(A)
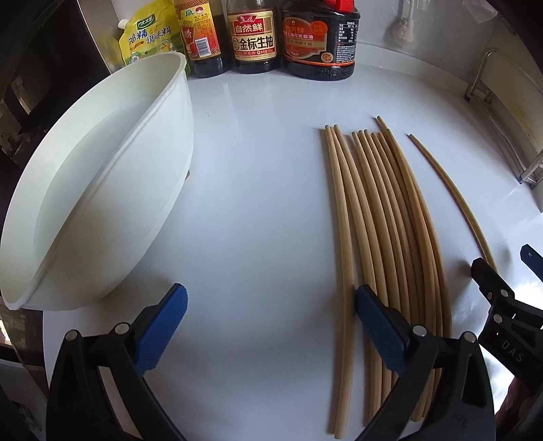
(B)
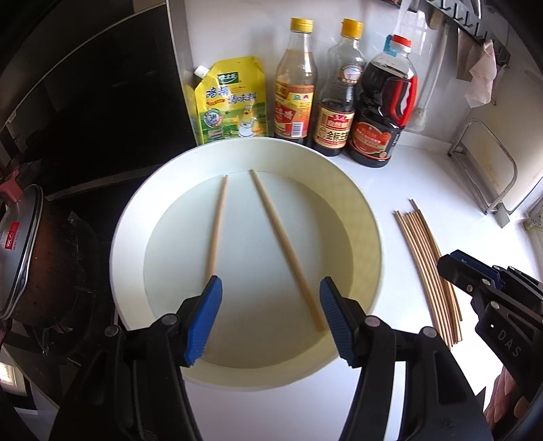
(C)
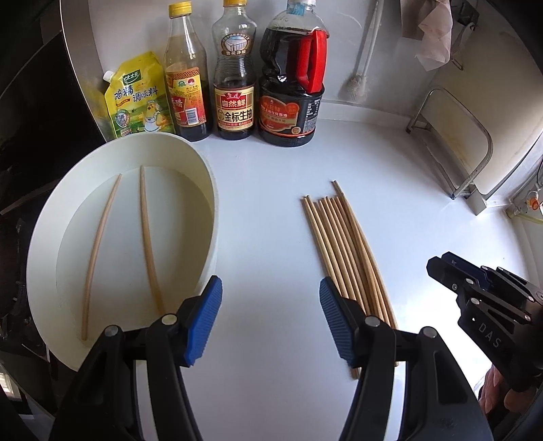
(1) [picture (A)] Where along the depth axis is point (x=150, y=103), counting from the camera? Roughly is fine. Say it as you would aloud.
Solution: seven inches
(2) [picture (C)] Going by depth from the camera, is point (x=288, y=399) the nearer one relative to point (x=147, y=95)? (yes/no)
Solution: yes
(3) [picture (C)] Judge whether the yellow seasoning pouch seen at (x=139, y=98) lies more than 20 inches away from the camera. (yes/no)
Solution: no
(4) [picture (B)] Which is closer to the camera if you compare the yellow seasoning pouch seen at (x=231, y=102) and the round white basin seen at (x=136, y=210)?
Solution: the round white basin
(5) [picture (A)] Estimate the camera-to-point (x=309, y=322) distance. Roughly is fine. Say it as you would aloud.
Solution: four inches
